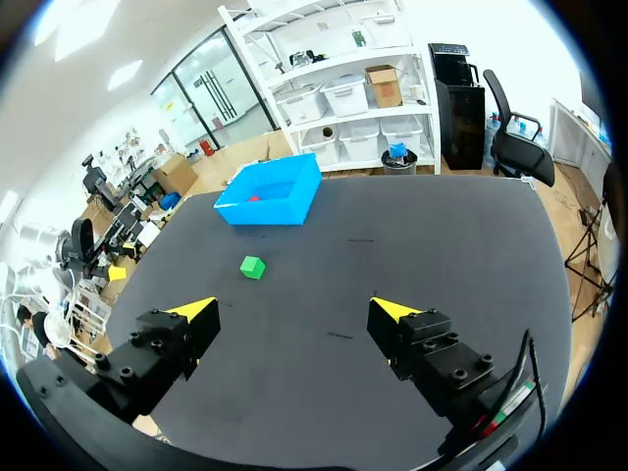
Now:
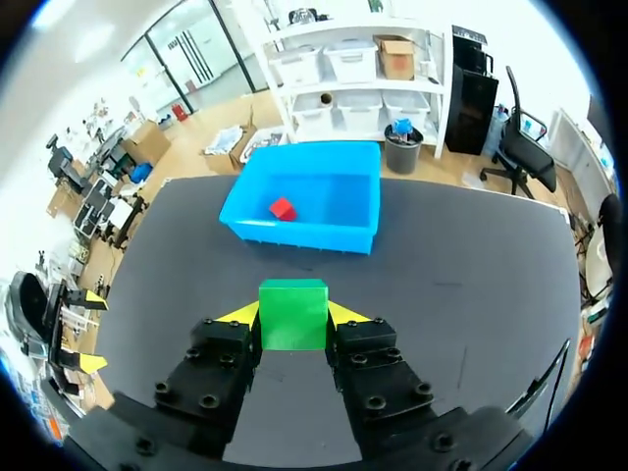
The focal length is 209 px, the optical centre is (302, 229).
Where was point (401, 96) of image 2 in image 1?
[399, 123]
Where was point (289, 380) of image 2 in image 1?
[236, 307]
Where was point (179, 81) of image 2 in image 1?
[205, 118]
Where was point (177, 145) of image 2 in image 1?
[203, 178]
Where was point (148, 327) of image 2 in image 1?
[159, 288]
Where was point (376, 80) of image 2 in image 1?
[369, 110]
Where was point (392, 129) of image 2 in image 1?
[388, 154]
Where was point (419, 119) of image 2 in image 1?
[413, 141]
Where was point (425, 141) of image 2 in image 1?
[422, 162]
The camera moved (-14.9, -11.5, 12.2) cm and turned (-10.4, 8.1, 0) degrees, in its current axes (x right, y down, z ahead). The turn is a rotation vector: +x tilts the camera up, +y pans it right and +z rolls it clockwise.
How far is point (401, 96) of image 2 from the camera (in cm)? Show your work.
Same point in image 1: (399, 123)
Lens distortion: too large to triangulate
Depth by eye: about 112.0 cm
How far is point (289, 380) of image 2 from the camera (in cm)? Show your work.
Same point in image 1: (236, 307)
Lens distortion: too large to triangulate
Depth by eye: about 21.4 cm
